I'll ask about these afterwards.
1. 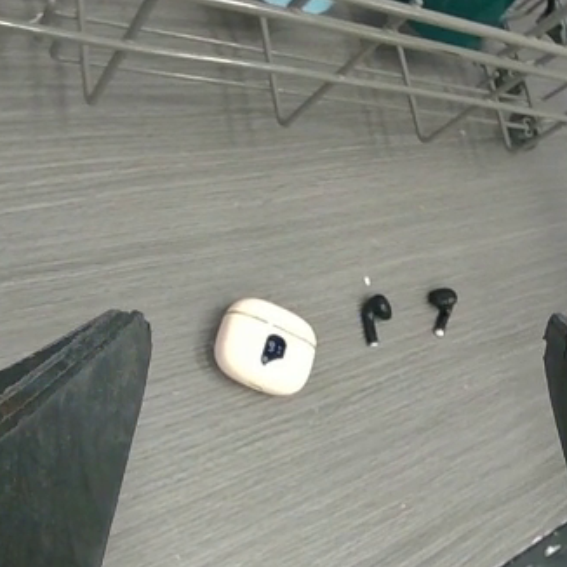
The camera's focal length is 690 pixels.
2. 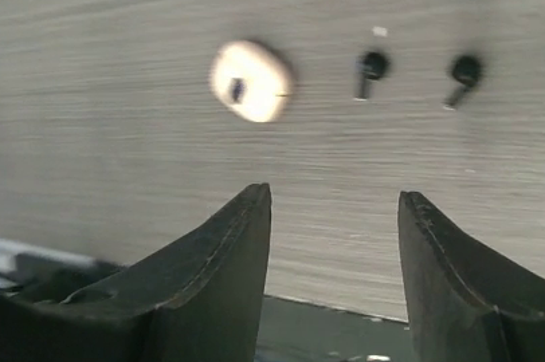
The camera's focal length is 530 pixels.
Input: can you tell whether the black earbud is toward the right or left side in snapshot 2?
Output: Right.
